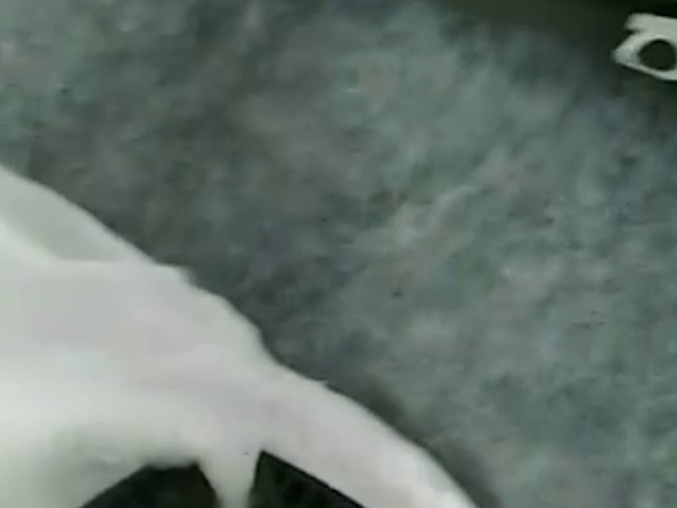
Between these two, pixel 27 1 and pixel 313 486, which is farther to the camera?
pixel 27 1

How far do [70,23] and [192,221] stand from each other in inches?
1.79

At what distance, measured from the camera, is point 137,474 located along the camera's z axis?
0.121 metres

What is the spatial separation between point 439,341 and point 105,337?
6.5 centimetres

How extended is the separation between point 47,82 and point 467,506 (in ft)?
0.371

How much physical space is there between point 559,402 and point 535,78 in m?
0.060

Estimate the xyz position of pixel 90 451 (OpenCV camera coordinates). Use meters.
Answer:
(-0.037, 0.030, 0.136)

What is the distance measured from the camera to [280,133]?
7.14 inches

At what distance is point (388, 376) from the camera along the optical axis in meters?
0.178

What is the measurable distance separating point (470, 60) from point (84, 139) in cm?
7.6

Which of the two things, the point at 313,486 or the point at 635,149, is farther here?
the point at 635,149

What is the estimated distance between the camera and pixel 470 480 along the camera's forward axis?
0.173m

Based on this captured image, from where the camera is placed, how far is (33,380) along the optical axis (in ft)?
0.459

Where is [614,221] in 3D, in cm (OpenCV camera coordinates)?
(5.0, -0.6, 17.7)

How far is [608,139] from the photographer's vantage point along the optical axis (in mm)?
178

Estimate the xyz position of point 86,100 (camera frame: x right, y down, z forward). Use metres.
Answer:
(-0.050, -0.030, 0.182)

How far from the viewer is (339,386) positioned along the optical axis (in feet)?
0.584

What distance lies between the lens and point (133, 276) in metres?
0.152

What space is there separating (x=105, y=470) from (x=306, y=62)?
0.287 feet

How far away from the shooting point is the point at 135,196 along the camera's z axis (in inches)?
7.15
